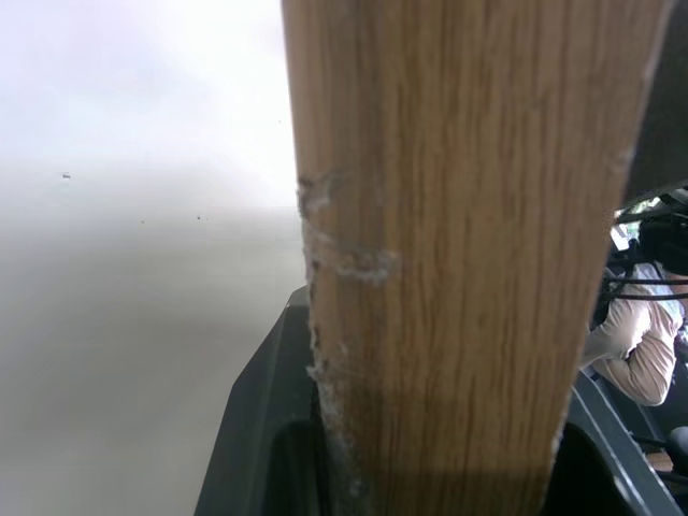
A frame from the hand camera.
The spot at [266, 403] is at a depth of 6 cm.
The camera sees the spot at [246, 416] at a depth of 6 cm.
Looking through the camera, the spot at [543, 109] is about 5 cm away.
